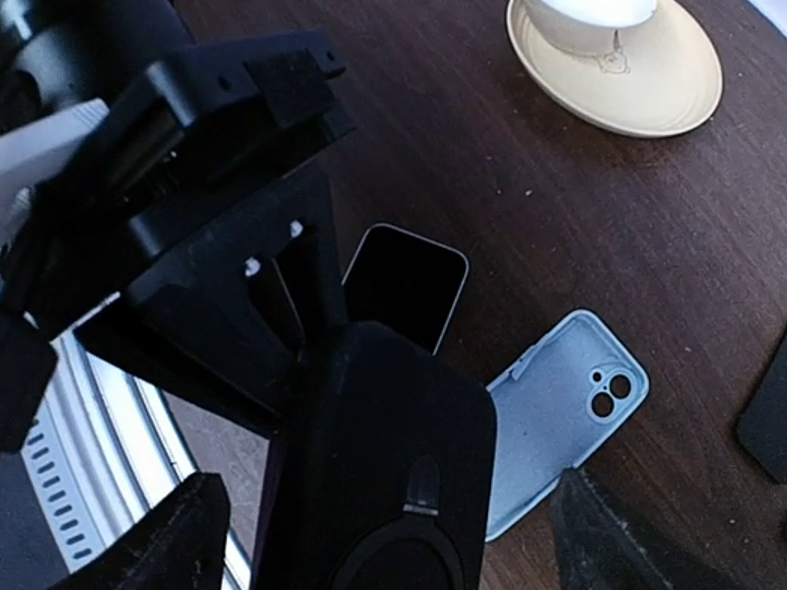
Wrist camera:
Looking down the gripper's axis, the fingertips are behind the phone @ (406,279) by 22.1 cm.
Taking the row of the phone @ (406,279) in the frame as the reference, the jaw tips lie below it.
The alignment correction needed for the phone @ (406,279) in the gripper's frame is 1.4 cm to the right and 7.0 cm down.
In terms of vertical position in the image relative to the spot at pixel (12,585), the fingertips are further up.
